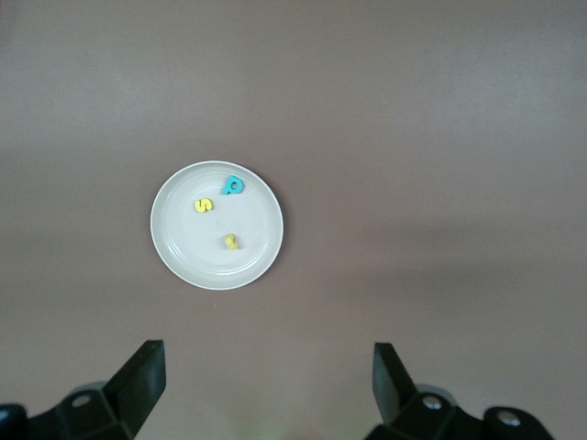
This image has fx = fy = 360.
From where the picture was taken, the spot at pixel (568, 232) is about 0.567 meters away.
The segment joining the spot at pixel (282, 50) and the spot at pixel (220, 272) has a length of 0.345 meters.
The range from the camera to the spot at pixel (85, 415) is 0.099 meters.
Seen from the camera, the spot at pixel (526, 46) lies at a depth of 0.510 meters.
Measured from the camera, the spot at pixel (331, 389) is 0.616 meters away.
